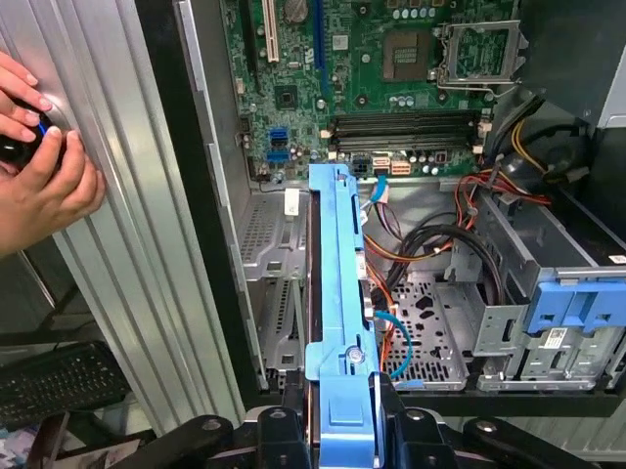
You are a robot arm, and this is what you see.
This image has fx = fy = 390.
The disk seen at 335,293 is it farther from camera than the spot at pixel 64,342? Nope
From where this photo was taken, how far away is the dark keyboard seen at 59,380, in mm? 804mm
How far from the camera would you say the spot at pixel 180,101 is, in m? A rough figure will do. 0.22m
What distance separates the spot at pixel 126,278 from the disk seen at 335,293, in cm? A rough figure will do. 47cm
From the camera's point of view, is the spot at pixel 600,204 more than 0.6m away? Nope
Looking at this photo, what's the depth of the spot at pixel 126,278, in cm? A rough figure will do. 54cm
